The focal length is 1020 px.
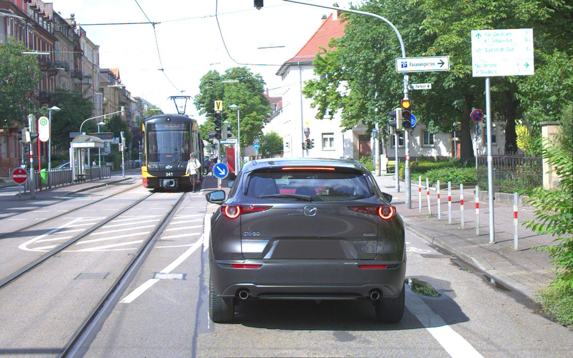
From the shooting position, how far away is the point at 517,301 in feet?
37.9

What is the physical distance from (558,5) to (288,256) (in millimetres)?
30962

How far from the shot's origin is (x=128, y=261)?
49.4ft

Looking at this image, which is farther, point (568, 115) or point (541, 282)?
point (568, 115)

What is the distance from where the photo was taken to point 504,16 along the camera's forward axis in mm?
34711

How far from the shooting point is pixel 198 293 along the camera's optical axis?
1174cm

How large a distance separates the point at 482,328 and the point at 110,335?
3429 millimetres

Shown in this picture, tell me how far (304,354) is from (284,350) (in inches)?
17.6

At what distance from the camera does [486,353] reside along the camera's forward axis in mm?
8439

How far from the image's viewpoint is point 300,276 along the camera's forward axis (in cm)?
874

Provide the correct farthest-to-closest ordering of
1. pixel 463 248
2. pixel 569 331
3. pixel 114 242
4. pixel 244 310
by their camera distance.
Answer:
pixel 114 242 > pixel 463 248 > pixel 569 331 > pixel 244 310

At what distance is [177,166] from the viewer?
4483 centimetres

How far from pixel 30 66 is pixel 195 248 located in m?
57.9

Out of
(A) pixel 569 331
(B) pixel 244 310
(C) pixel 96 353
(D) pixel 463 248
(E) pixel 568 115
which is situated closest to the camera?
(C) pixel 96 353

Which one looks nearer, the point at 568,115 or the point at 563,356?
the point at 563,356

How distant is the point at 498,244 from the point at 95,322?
9084mm

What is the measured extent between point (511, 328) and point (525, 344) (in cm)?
63

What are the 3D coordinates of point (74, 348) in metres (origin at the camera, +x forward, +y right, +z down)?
(8.22, -1.69, 1.38)

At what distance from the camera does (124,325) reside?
364 inches

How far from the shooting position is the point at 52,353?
26.1 feet

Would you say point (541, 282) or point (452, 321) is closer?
point (452, 321)

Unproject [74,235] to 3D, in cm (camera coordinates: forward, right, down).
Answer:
(2046, -421, 119)

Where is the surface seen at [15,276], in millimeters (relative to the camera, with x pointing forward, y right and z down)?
(13319, -3505, 1309)
